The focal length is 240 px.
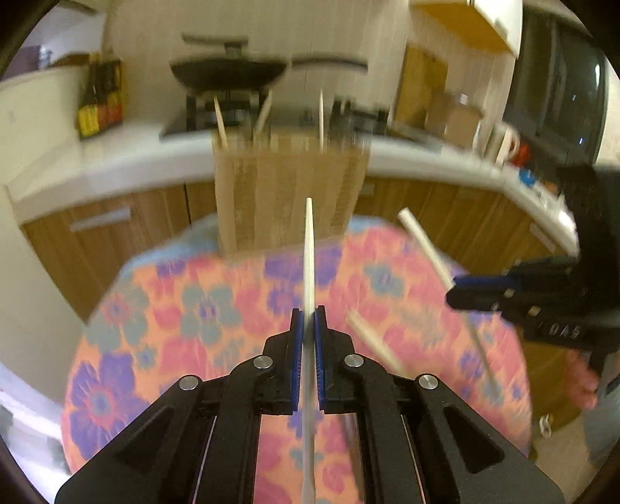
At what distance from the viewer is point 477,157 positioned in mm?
871

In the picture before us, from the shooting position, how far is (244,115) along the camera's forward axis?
0.487m

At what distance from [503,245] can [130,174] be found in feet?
3.938

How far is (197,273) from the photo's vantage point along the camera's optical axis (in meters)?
0.268

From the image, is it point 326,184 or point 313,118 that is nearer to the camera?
point 326,184

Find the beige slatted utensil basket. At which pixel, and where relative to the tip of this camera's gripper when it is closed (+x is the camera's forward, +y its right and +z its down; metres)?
(287, 194), offset (0.131, -0.025, -0.106)

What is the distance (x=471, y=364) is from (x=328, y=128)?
20.57 inches

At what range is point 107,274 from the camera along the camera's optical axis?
37.2 cm

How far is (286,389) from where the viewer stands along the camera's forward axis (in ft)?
0.225

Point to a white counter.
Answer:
(97,159)

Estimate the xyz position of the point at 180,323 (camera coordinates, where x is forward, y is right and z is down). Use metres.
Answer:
(0.217, -0.135, 0.069)

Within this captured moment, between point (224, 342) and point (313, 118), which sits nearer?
point (224, 342)

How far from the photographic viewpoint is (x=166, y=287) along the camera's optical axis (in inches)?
9.60

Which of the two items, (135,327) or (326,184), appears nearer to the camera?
(135,327)

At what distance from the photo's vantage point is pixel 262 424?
0.533ft

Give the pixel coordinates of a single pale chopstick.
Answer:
(309, 248)

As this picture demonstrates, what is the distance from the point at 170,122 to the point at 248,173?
456mm

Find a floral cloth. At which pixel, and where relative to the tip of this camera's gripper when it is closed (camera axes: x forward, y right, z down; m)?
(186, 310), offset (0.098, -0.133, 0.023)

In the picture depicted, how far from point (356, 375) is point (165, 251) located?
0.303 meters

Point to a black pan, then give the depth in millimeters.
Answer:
(229, 72), 377 millimeters

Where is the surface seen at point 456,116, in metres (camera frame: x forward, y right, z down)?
(0.726, 0.611, -0.586)

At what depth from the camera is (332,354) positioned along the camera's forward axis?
3.25 inches
